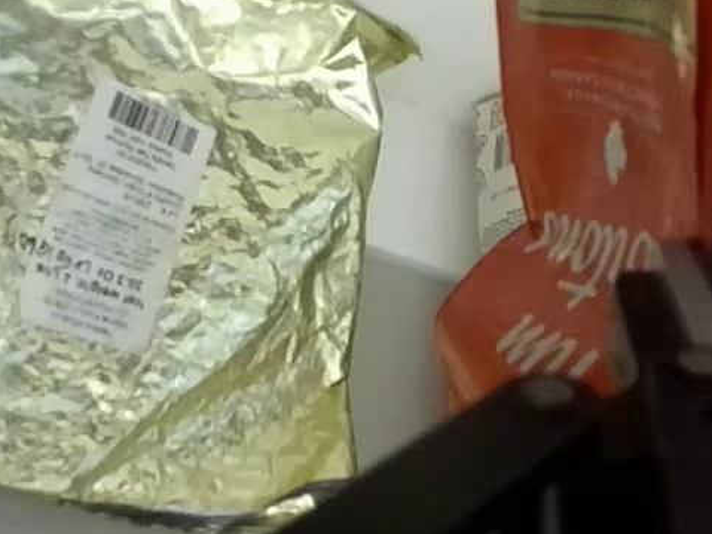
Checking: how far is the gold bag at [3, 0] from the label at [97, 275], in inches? 4.7 in
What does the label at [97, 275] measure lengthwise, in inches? 4.3 in
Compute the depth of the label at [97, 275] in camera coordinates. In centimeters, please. 46.2 cm
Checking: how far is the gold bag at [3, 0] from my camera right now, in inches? 17.7 in
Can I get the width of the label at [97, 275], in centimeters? 5.5 cm
